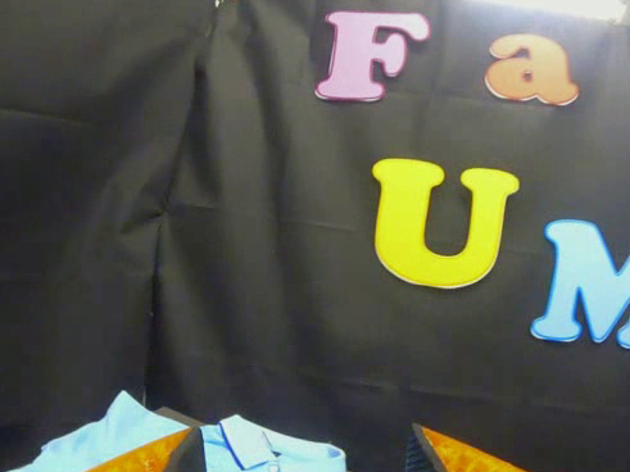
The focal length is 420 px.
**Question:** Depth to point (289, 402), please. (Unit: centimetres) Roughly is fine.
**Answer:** 88 cm

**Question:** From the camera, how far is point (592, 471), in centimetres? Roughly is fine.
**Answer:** 69 cm

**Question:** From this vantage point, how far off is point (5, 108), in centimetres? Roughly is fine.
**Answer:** 60 cm

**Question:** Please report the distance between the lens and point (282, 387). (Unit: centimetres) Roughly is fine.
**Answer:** 88 cm

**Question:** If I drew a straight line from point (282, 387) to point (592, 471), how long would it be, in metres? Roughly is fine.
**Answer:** 0.81 m

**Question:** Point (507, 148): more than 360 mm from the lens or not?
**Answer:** yes

